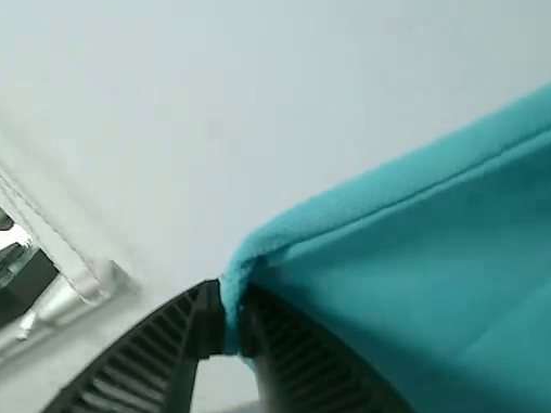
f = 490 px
I need the actual distance from pixel [169, 73] to the teal shirt @ [453, 274], not the on-screen one. Report lengths in millimeters. Answer in JSON.
Answer:
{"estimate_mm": 371}
Find the distance between the teal shirt @ [453, 274] and the camera. Report lengths in millimeters. Answer in JSON.
Answer:
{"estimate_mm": 133}
Quick one: depth of pixel [359, 94]? Report lengths in millimeters. Answer in JSON.
Answer:
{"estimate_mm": 437}
So how far away from us is pixel [187, 180] in this picture? Report lengths in millimeters. Answer in JSON.
Answer:
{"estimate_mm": 495}
What's the camera depth reading for pixel [328, 166]? Report lengths in millimeters. Answer in JSON.
Answer:
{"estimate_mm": 472}
